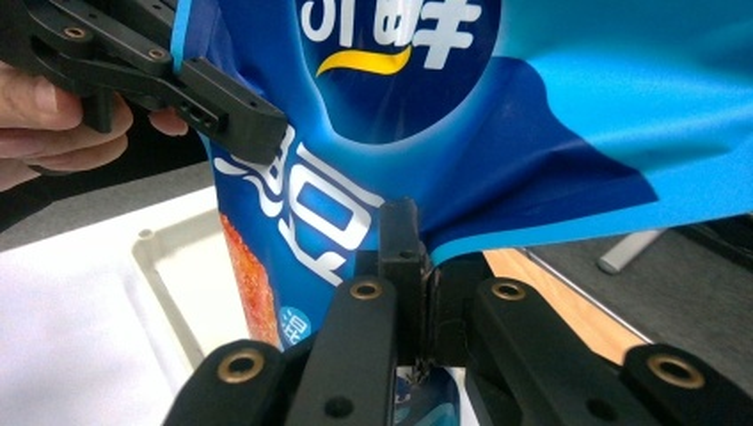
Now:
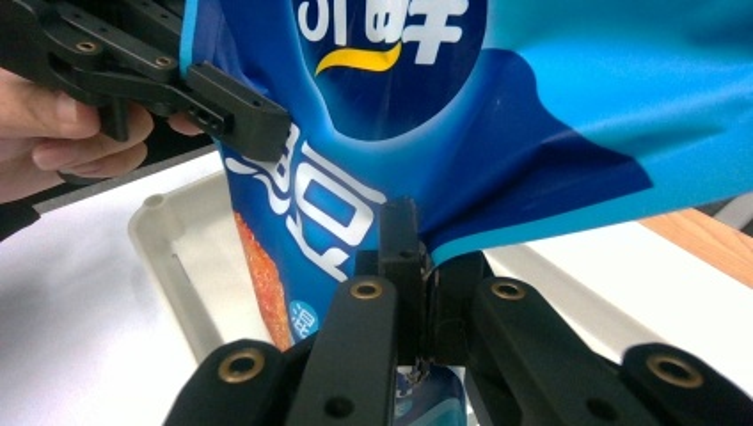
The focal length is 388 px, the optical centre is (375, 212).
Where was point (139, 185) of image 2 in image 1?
[130, 218]
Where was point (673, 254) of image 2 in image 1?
hidden
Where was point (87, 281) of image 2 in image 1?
[91, 287]
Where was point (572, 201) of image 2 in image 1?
on the gripper
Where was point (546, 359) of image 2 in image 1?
on the gripper
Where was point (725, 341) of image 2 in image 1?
hidden
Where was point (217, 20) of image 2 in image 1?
moved
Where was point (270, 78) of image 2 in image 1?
moved
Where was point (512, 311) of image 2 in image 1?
on the gripper
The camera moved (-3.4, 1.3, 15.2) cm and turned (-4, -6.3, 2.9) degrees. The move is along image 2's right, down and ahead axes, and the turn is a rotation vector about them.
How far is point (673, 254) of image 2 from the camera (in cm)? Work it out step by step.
Same point in image 1: hidden, so can't triangulate
Depth by eye ~ 28.7 cm
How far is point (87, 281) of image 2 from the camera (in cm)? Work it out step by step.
Same point in image 1: (91, 287)
Lens distortion: small
With the camera's turn undone = (91, 287) rotated by (4, 6.3, -2.9) degrees = (158, 267)
Parallax in x = 158 - 87 = 71 px
Pixels from centre = 158 - 375 = -217 px
Depth = (focal length * move right - pixels from centre * move ahead) / parallax = (388 * (-3.4) - (-217) * 15.2) / 71 = (-1319.2 - (-3298.4)) / 71 = 1979.2 / 71 = 27.9 cm
